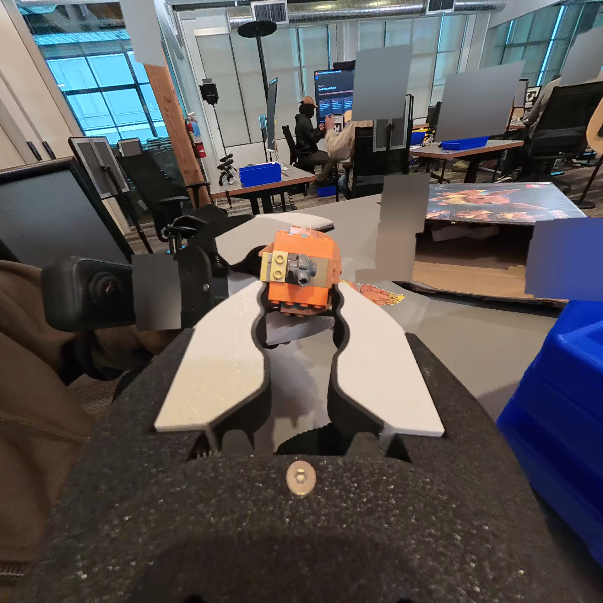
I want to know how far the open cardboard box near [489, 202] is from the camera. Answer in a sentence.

The open cardboard box near [489, 202] appears at a camera distance of 43.9 centimetres.

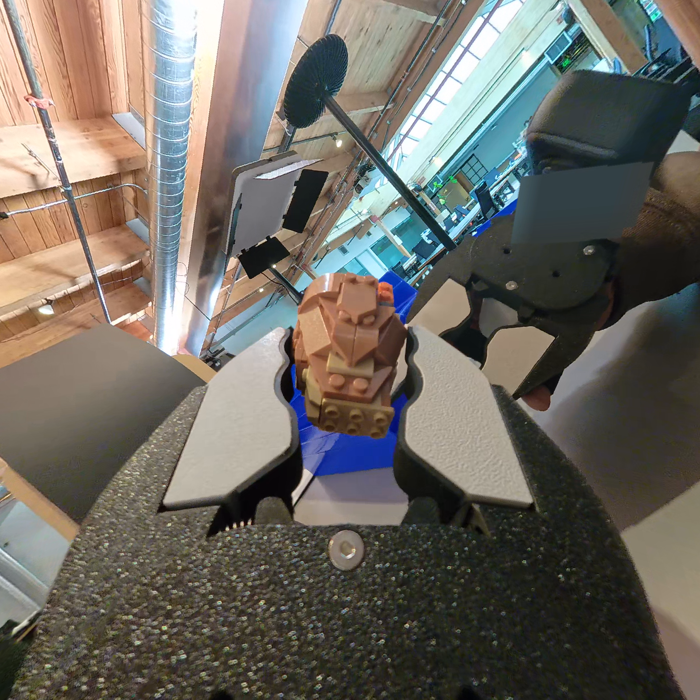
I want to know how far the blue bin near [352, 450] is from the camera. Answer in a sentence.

The blue bin near [352, 450] appears at a camera distance of 38.1 centimetres.

